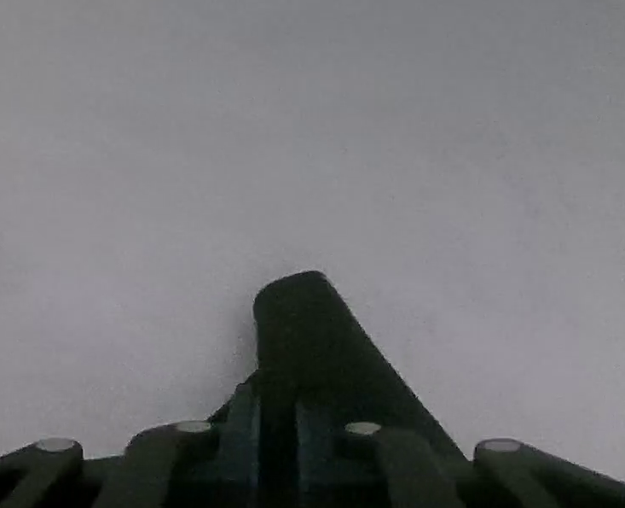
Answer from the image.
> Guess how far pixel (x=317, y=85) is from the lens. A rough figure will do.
20 centimeters.
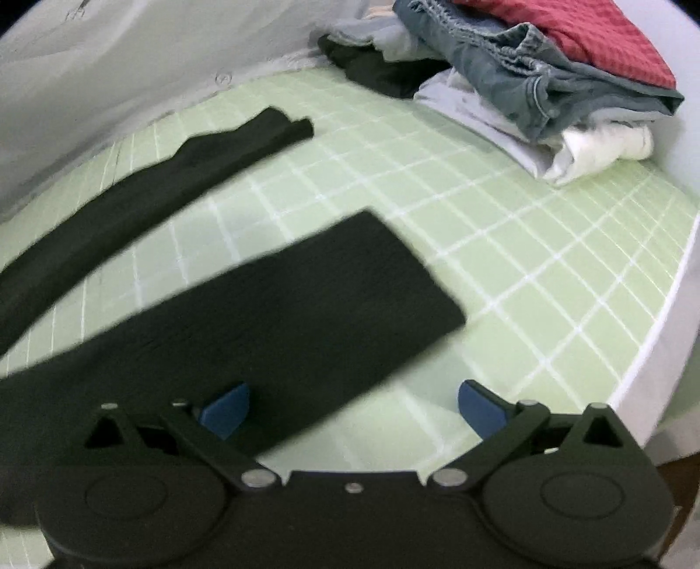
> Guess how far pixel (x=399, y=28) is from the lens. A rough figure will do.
29 centimeters.
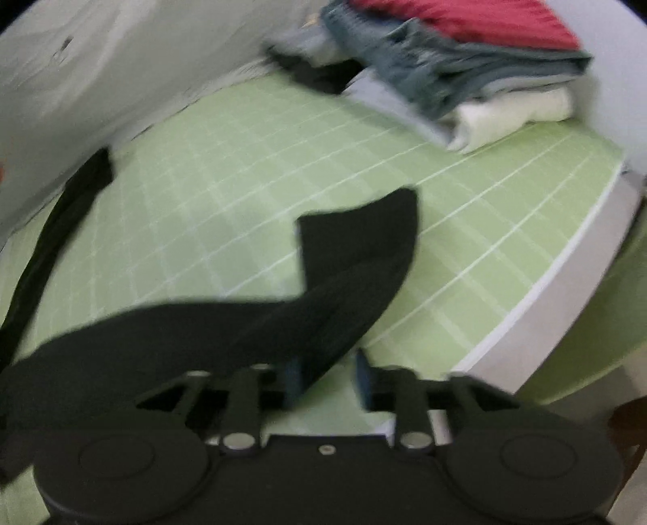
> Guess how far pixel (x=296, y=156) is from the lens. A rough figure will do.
31 centimeters.
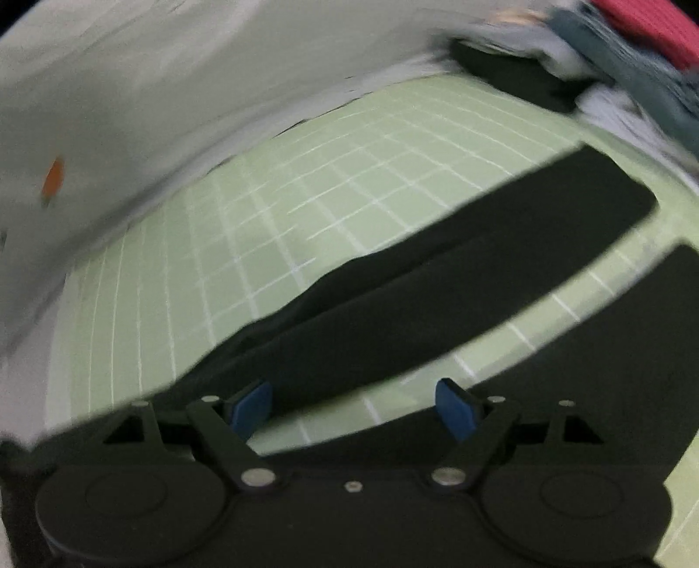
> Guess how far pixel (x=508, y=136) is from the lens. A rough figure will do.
29 centimeters.
